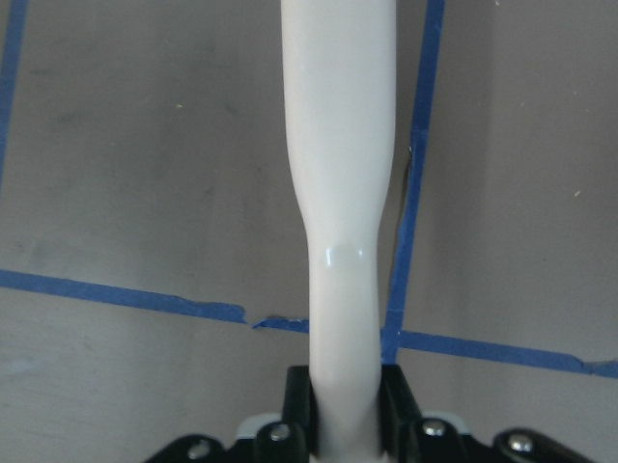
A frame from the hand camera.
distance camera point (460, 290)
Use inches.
9.9in
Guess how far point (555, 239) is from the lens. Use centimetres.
25.0cm
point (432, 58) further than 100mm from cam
Yes
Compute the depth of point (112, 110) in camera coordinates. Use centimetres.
25.5cm
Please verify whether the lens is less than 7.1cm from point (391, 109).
No
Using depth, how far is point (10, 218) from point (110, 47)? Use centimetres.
11.3cm
